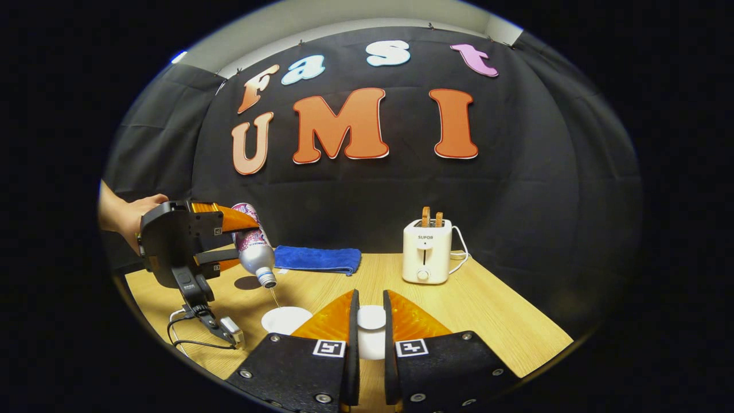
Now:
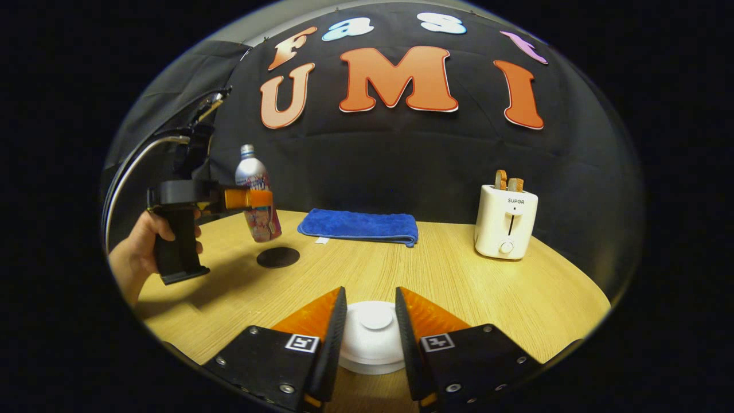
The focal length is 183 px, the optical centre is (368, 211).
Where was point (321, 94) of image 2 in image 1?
[280, 142]
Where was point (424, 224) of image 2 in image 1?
[370, 255]
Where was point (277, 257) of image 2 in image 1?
[250, 284]
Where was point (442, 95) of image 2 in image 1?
[375, 142]
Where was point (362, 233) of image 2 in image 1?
[313, 266]
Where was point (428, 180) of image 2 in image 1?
[367, 219]
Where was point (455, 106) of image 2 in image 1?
[386, 152]
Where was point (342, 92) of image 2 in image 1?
[295, 143]
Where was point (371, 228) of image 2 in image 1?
[320, 261]
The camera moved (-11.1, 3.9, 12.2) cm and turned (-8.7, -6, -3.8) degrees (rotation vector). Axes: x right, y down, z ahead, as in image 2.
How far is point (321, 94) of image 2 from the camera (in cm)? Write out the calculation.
In image 1: (280, 142)
Lens distortion: too large to triangulate
Depth ≈ 49.2 cm
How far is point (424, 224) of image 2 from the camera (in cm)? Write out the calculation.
In image 1: (370, 255)
Lens distortion: too large to triangulate
Depth ≈ 55.2 cm
